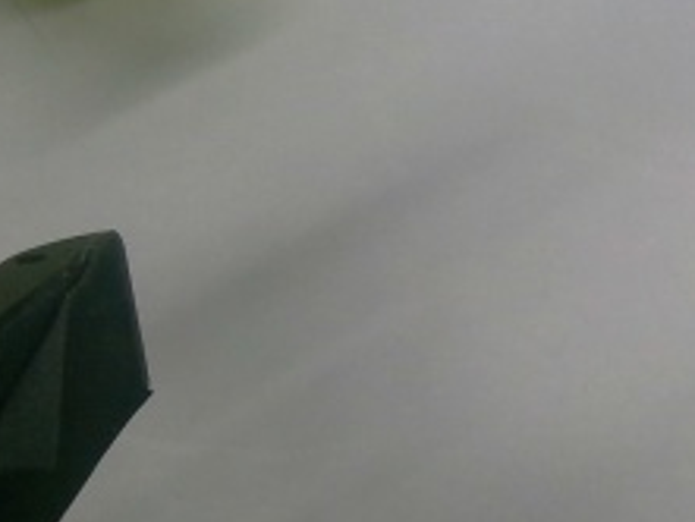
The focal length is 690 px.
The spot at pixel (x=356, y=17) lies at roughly 0.183 metres from the camera.
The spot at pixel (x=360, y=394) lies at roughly 0.178 metres from the camera.
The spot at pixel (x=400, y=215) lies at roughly 0.181 metres from the camera.
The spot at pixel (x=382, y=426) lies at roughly 0.178 metres from the camera.
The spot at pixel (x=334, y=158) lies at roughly 0.180 metres from the camera.
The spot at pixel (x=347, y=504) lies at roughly 0.176 metres from the camera.
